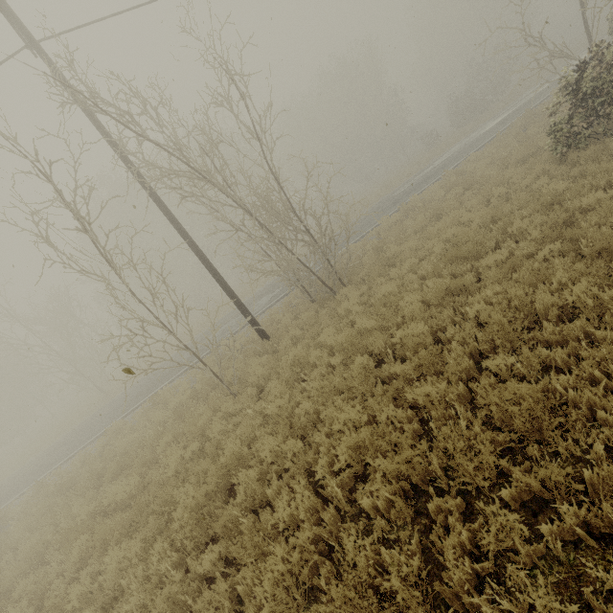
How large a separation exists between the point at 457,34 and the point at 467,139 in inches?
1260

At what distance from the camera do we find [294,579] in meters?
3.65

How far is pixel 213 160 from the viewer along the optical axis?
1020cm

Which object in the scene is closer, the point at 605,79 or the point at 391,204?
the point at 605,79

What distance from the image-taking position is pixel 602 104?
8750 millimetres

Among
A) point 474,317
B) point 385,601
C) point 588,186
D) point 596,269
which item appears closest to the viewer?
point 385,601

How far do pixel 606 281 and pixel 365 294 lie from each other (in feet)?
18.7

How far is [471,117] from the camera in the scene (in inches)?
1288

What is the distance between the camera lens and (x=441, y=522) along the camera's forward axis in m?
3.43

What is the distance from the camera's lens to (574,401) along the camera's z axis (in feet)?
11.8

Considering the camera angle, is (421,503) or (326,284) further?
(326,284)

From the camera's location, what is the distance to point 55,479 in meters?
14.1

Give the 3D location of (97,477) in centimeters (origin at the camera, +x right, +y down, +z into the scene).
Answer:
(-703, 574, 1029)

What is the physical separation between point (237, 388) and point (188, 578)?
5.16m

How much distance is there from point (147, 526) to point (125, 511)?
184cm

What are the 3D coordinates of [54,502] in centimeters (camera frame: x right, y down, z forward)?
(-881, 683, 1070)

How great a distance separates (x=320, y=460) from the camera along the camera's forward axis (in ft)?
16.0

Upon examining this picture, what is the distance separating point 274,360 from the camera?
9.09 m

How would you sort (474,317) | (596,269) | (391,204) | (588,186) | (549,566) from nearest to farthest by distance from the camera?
(549,566), (596,269), (474,317), (588,186), (391,204)

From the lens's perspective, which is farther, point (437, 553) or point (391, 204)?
point (391, 204)

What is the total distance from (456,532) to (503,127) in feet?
80.4

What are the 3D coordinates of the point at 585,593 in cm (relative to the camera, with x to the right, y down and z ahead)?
(214, 220, 235)
